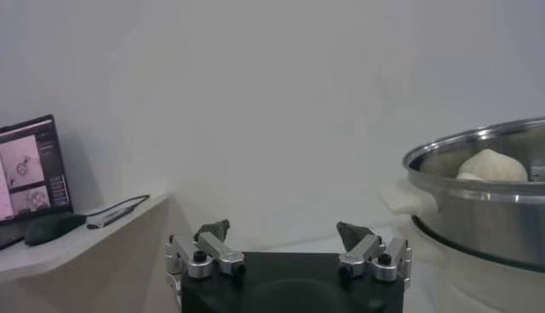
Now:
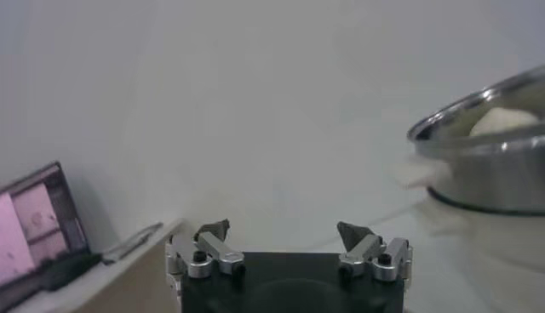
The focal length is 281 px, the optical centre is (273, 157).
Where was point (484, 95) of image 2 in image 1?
[481, 134]
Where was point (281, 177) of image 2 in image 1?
[273, 171]
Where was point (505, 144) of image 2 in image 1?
[490, 193]
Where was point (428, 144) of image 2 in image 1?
[420, 175]
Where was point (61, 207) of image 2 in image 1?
[49, 162]
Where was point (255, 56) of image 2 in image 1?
[268, 47]
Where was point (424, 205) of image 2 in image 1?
[406, 230]
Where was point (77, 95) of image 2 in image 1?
[81, 51]
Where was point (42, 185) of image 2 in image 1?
[32, 137]
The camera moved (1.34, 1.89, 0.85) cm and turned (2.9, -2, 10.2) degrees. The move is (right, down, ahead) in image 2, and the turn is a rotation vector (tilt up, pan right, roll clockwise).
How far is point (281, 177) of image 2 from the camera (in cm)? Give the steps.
Same point in image 1: (273, 171)
Lens distortion: small
With the camera's turn undone = (273, 171) rotated by (-2.9, 2, -10.2) degrees = (287, 184)
Parallax in y = 184 - 177 = 7 px, too small to triangulate
Depth: about 68.4 cm
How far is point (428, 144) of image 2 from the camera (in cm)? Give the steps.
Same point in image 1: (420, 175)
Lens distortion: small
With the camera's turn undone = (420, 175) rotated by (-2.9, 2, -10.2) degrees = (435, 162)
Parallax in y = 162 - 144 = 18 px
Pixels from centre = 162 - 157 = 5 px
Depth = (focal length * move down - pixels from centre * move ahead) / parallax = (281 * 1.89 - 5 * 0.85) / 18 = (531.09 - 4.25) / 18 = 526.84 / 18 = 29.3 cm
